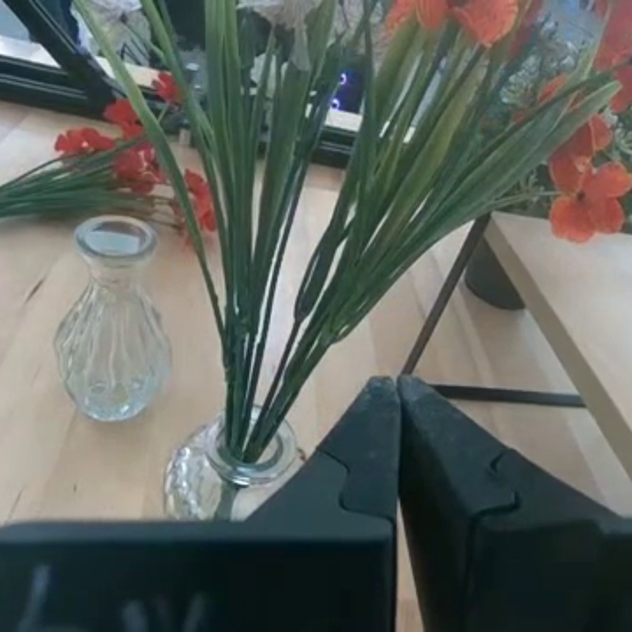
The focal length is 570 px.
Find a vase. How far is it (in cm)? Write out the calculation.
Pixel: (113, 341)
Edge pixels: (62, 324), (156, 313)
Size in the image = √((156 - 62)² + (324 - 313)²) = 95 px
Physical size ≈ 4.9 cm
Depth = focal length · physical size / size in the image = 570 · 4.9 / 95 = 29.4 cm
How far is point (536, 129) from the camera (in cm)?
17.3
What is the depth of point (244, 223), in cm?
16.1
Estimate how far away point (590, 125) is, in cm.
18.2
